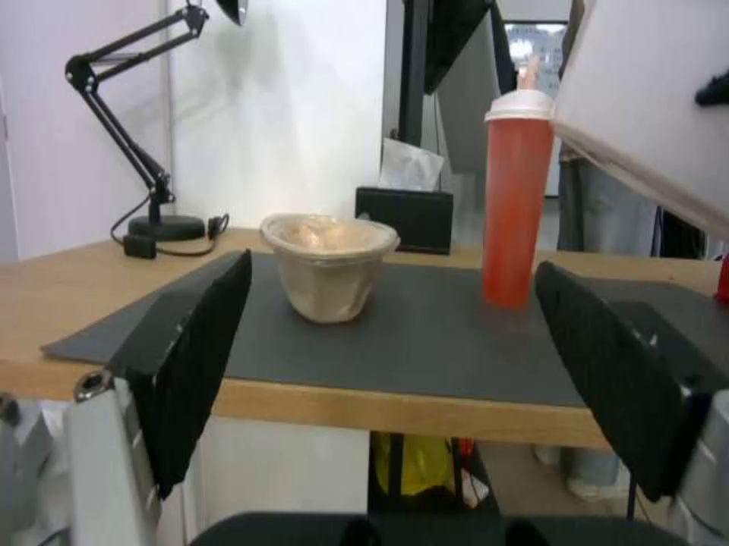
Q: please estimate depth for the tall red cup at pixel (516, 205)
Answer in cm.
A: 42.9
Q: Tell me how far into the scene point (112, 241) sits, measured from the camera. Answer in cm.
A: 68.4
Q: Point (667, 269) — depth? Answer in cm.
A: 73.0
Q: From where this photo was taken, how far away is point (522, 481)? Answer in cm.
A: 146.0
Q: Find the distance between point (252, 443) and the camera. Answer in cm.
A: 103.1
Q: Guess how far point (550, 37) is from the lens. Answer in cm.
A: 257.3
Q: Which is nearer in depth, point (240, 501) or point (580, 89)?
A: point (580, 89)
